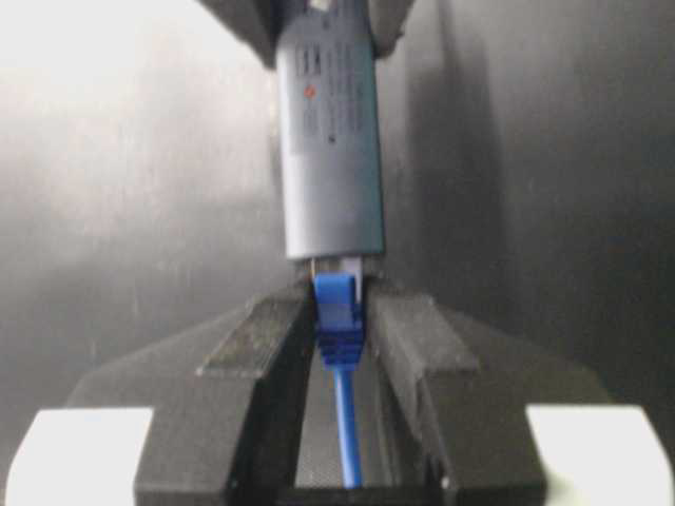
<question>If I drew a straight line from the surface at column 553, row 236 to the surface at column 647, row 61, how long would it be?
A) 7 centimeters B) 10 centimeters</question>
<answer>A</answer>
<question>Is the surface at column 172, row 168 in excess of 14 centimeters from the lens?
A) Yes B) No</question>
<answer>A</answer>
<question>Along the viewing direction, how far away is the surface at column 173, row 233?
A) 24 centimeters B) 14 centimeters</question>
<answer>A</answer>
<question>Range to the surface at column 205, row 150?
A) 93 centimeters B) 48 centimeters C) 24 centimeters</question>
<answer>C</answer>
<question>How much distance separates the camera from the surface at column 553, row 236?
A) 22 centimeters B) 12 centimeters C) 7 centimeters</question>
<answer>A</answer>
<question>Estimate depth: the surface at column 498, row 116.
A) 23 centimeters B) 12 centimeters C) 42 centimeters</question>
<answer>A</answer>
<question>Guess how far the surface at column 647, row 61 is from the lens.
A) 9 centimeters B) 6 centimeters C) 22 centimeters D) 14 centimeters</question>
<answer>C</answer>
